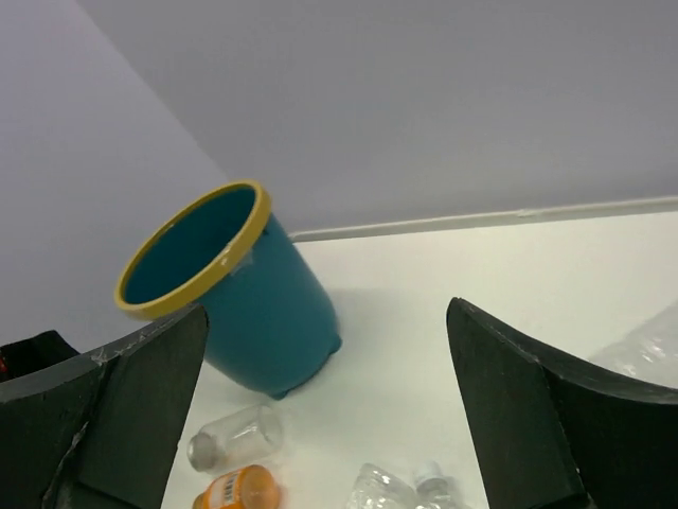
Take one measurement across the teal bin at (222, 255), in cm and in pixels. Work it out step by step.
Physical size ~ 32.8 cm
Edge pixels: (167, 223), (315, 371)
Size in pixels = sqrt((315 - 167)**2 + (371 - 223)**2) = 209 px
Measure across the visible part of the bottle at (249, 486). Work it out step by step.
Physical size ~ 8.4 cm
Edge pixels: (209, 486), (277, 486)
Size in pixels = 277 - 209 = 68 px
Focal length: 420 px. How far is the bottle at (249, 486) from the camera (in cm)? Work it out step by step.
Distance from the camera = focal length * physical size / size in pixels = 420 * 8.4 / 68 = 51.9 cm
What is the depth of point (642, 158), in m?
0.555
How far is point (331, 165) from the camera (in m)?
0.798
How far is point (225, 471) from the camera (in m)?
0.585
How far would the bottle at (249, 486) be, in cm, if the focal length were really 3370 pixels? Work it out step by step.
Distance from the camera = focal length * physical size / size in pixels = 3370 * 8.4 / 68 = 416.3 cm
